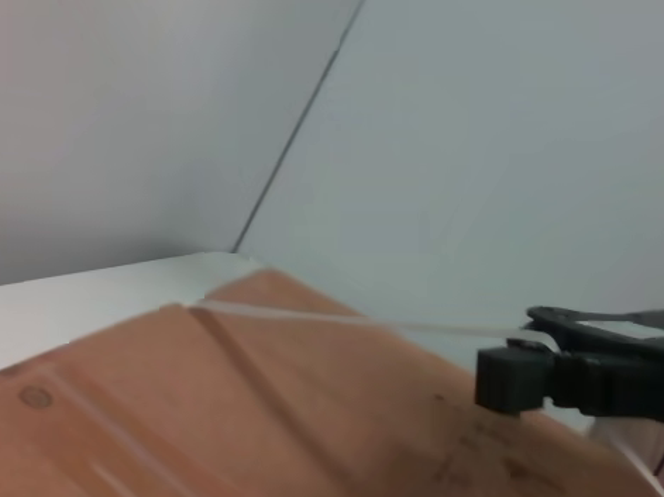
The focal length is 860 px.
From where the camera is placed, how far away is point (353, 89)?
83.3 centimetres

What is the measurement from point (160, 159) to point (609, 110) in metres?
0.392

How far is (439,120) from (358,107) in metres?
0.083

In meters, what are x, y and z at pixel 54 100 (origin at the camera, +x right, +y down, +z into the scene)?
(-0.207, -0.111, 0.642)

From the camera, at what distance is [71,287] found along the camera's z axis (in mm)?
718

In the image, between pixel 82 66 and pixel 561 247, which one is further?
pixel 561 247

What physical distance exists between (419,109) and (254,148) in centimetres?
17.1

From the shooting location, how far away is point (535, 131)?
0.760 meters

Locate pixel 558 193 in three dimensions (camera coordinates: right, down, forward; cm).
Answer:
(20.0, -4.9, 75.9)

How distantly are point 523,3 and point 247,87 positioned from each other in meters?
0.258

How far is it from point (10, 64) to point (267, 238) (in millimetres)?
364

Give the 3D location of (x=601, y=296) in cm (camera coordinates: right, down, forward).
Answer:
(23.5, 4.2, 75.6)

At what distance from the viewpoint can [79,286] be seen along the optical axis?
72.6cm

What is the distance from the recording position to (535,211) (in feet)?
2.529

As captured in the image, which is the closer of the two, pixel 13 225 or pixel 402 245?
pixel 13 225

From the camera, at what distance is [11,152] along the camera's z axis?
0.641 metres

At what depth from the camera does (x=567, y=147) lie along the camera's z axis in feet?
2.460

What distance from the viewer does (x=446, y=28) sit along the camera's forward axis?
78.3 centimetres

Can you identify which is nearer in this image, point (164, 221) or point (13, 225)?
point (13, 225)

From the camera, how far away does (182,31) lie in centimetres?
69.6

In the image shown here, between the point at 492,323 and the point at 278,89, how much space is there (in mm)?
303
